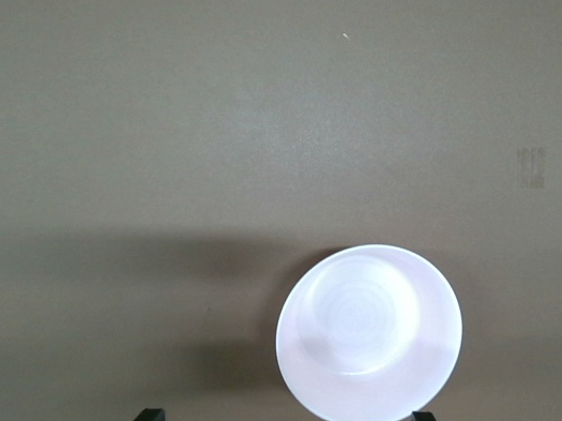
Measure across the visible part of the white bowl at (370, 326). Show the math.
Physical span ~ 11.8 cm
Edge pixels: (284, 378), (453, 293)
Span in pixels = sqrt((453 - 284)**2 + (378 - 293)**2) = 189 px
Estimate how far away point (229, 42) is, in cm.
25.9
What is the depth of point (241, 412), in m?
0.299
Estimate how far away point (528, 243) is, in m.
0.310
